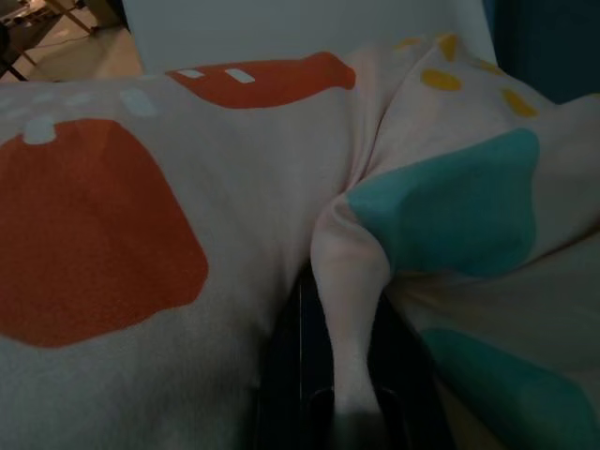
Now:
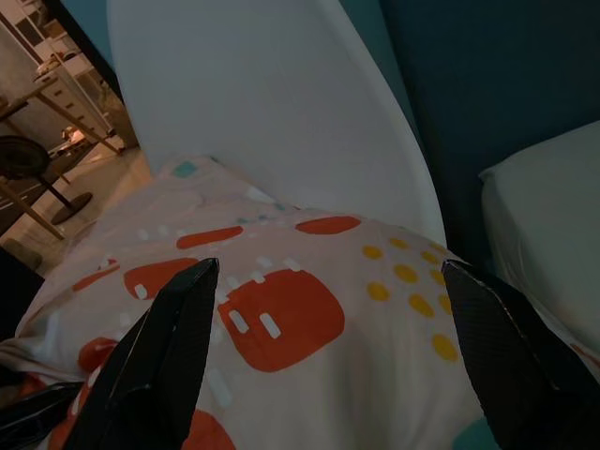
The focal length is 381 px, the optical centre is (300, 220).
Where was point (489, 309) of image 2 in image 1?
on the gripper
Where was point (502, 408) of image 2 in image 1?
on the gripper
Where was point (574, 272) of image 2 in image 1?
out of view
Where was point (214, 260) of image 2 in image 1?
on the gripper
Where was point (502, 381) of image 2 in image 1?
on the gripper
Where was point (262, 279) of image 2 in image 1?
moved
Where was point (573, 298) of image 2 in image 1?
out of view
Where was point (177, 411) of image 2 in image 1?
on the gripper
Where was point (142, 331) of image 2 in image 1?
on the gripper
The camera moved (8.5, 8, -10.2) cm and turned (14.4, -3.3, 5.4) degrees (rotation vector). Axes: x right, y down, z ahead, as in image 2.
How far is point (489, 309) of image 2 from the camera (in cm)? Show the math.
Match in image 1: it moves with the camera, so can't triangulate
Estimated depth ≈ 8.6 cm
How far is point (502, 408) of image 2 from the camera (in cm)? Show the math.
Match in image 1: it moves with the camera, so can't triangulate
Estimated depth ≈ 8.2 cm
